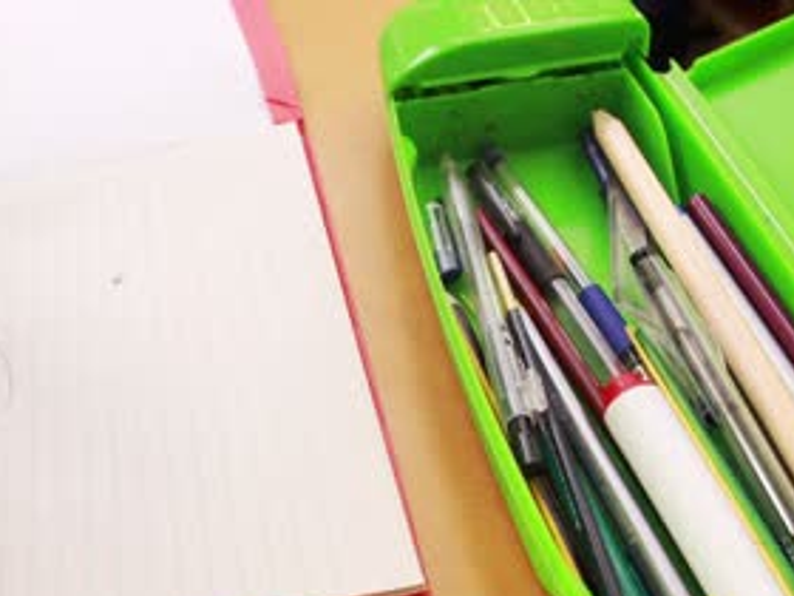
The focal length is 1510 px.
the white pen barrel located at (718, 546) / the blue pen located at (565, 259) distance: 12 centimetres
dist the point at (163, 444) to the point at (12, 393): 5 centimetres
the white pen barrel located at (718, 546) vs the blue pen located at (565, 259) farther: the blue pen
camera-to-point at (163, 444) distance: 47 centimetres
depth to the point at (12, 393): 48 centimetres
